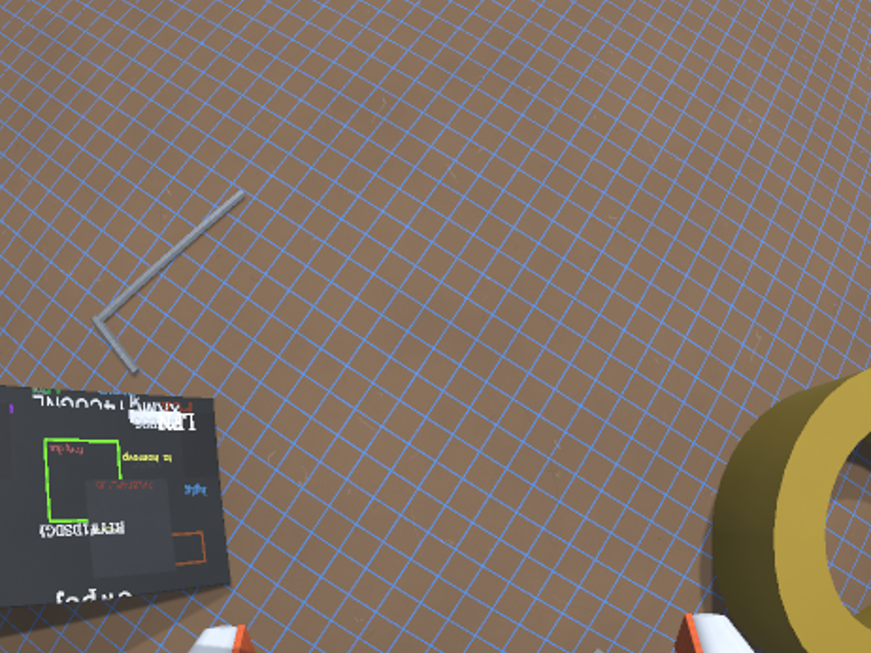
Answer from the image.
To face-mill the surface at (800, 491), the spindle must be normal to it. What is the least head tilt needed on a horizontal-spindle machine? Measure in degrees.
90°.
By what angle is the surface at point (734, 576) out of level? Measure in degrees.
90°.
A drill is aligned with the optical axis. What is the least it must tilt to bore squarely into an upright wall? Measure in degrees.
76°.
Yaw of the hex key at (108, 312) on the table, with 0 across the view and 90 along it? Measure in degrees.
44°.
